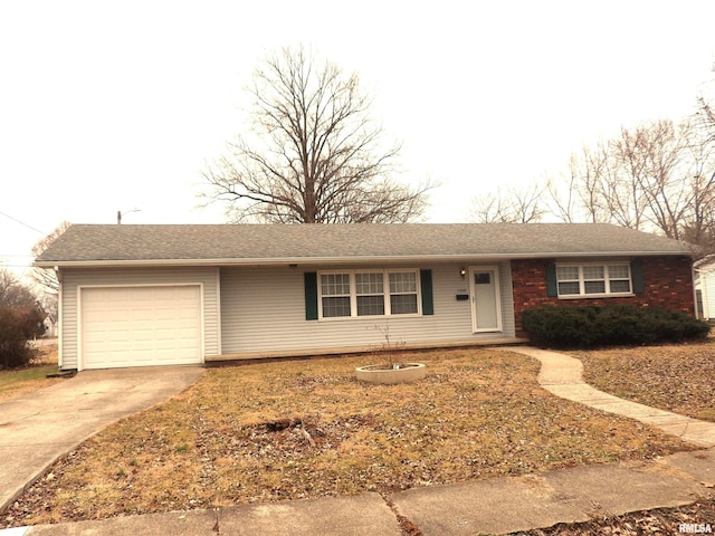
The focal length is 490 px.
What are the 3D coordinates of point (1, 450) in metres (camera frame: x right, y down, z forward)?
(-3.74, 1.92, 5.15)

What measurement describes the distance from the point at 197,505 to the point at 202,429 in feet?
7.40

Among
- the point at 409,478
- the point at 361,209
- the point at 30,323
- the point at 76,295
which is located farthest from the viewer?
the point at 361,209

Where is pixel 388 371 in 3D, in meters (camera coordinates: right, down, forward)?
(0.53, 1.80, 8.52)

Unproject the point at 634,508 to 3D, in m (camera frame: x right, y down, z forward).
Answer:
(2.00, 1.74, 3.54)

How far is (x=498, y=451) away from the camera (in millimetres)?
4840

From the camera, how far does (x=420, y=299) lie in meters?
13.8

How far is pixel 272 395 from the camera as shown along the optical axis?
7.79 meters

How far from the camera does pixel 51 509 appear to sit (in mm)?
3730

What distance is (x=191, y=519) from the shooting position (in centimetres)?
351

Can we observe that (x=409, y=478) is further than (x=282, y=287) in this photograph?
No

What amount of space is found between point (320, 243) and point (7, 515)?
1064 centimetres

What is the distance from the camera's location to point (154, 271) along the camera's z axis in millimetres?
11969

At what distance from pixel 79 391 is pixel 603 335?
11779mm

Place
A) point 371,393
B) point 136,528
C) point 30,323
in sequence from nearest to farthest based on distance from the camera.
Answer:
point 136,528 < point 371,393 < point 30,323

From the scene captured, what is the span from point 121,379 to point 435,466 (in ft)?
26.5

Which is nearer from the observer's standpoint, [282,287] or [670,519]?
[670,519]

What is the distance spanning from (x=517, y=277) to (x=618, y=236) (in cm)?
468

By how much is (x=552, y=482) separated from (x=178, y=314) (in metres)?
10.00

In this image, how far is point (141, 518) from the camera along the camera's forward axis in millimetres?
3543

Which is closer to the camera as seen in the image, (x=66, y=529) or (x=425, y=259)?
(x=66, y=529)

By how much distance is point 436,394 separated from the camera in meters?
7.43

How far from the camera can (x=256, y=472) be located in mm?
4426
